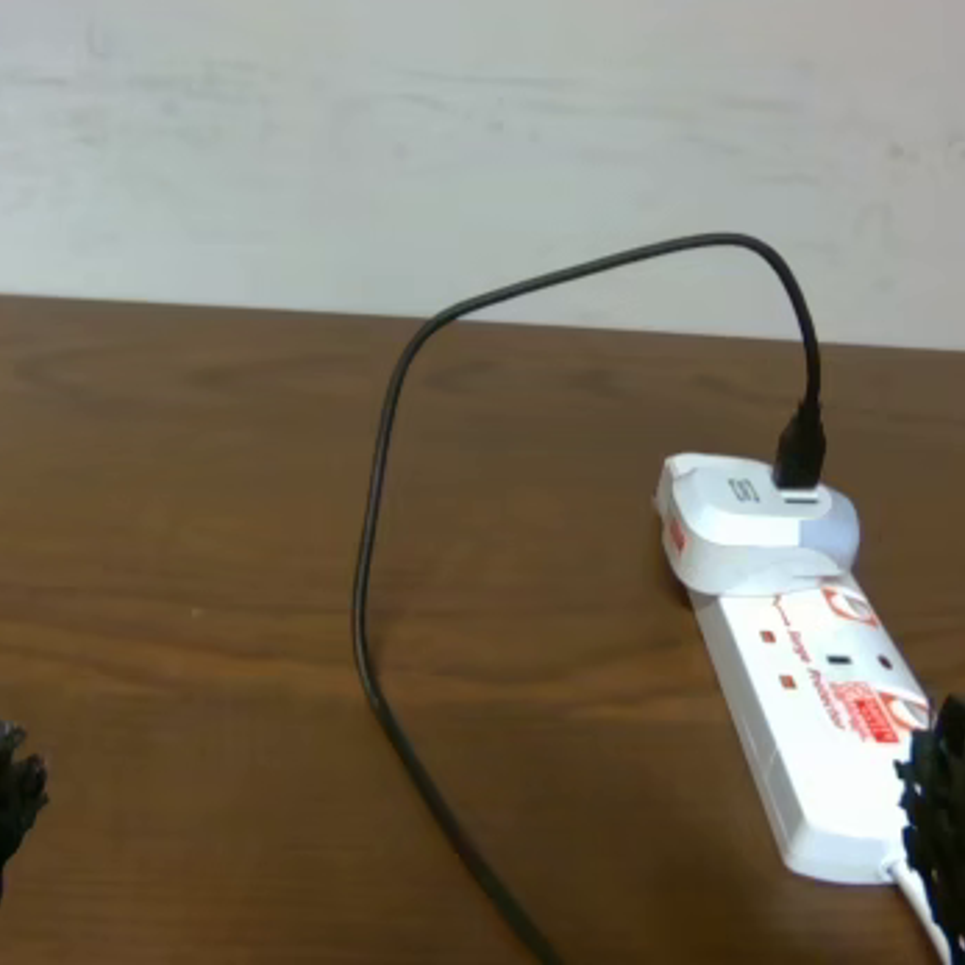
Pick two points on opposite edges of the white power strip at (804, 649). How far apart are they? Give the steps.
Actual size ~ 15.8 cm
Opposite edges: (732, 458), (894, 882)
Size in pixels = sqrt((894 - 732)**2 + (882 - 458)**2) = 454 px
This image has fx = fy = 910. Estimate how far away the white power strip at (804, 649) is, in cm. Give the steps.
Distance from the camera = focal length * actual size / size in pixels = 910 * 15.8 / 454 = 31.7 cm
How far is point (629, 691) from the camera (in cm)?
32.8
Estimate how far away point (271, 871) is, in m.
0.259
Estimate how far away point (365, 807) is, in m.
0.279
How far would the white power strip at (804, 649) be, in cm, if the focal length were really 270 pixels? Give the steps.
Distance from the camera = focal length * actual size / size in pixels = 270 * 15.8 / 454 = 9.4 cm
